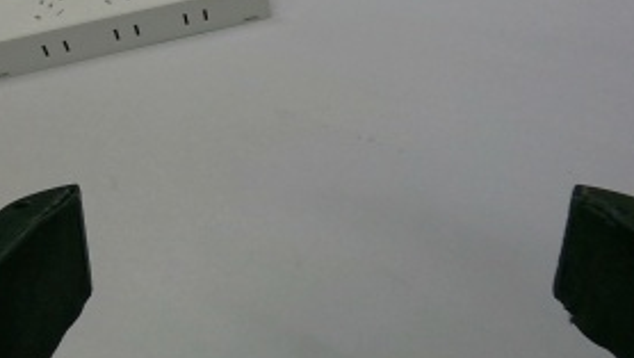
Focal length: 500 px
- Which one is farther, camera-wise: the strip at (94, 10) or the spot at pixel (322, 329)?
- The strip at (94, 10).
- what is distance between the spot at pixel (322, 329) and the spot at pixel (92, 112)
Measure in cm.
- 17.5 cm.
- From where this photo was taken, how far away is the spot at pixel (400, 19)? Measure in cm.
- 30.9 cm.
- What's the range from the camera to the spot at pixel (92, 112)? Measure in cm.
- 25.6 cm.
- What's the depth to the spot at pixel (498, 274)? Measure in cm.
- 17.7 cm.
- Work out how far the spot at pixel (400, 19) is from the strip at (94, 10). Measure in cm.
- 18.9 cm.
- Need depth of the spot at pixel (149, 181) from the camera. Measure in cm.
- 21.7 cm.
